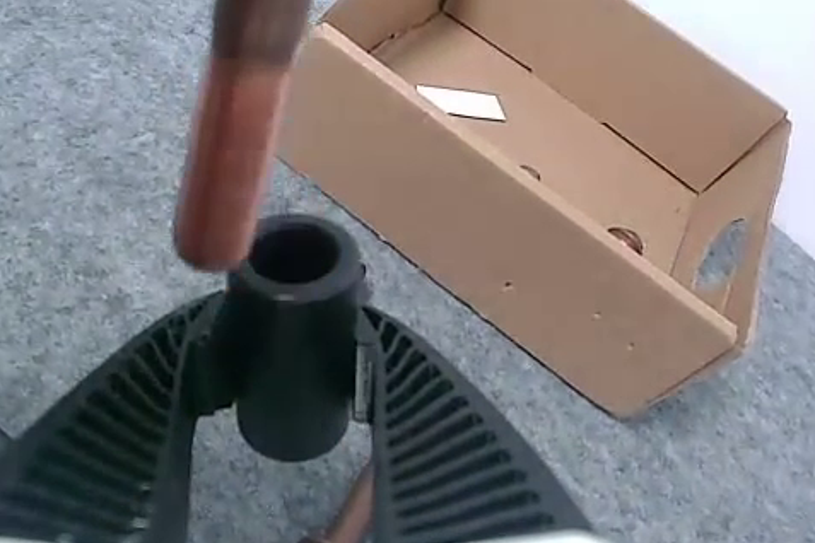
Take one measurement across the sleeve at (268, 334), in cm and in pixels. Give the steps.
Actual span ≈ 2.2 cm
Endpoints: (212, 328), (356, 345)
Span in the image = √((356 - 212)² + (345 - 328)²) = 145 px
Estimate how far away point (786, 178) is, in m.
0.45
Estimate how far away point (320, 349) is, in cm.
11.1
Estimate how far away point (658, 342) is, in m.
0.28
